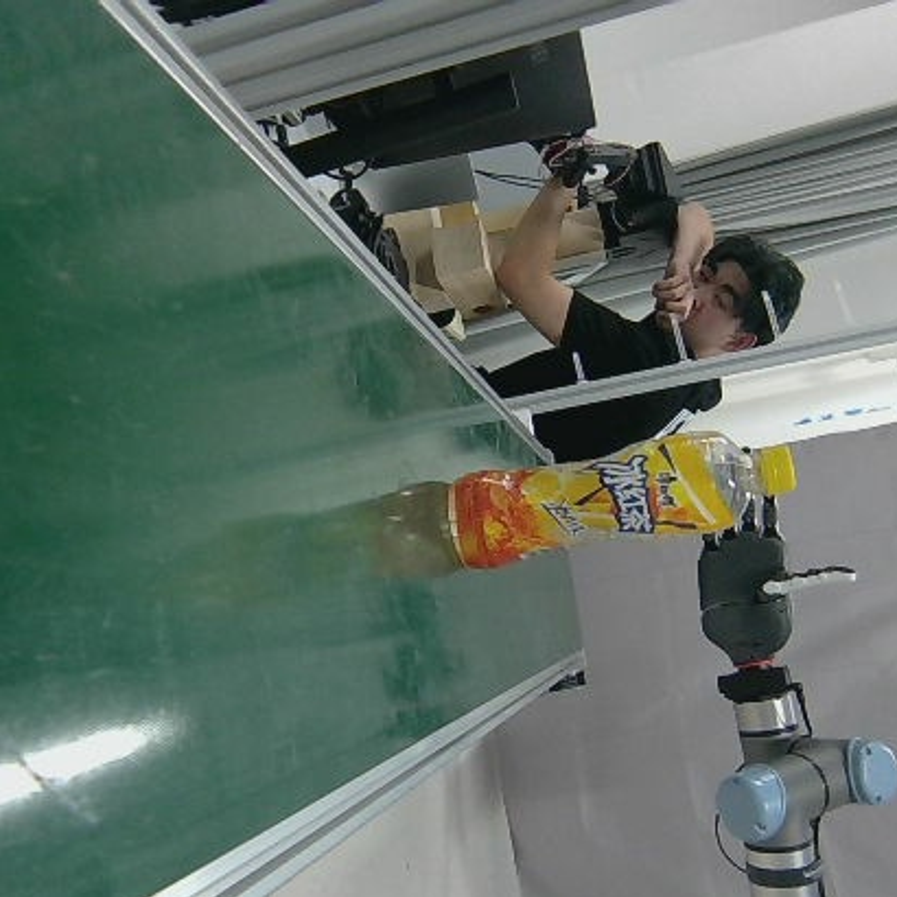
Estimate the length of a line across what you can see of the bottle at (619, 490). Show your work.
Real size ≈ 5.5 cm
Edges: (614, 455), (627, 535)
Size in pixels = √((627 − 614)² + (535 − 455)²) = 81 px
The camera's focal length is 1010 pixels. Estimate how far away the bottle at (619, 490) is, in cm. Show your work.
Distance = focal length × real size / size in pixels = 1010 × 5.5 / 81 = 68.6 cm
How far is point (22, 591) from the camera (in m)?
0.215
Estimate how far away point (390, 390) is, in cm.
57.0
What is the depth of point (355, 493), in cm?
46.8
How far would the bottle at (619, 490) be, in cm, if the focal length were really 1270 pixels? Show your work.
Distance = focal length × real size / size in pixels = 1270 × 5.5 / 81 = 86.2 cm
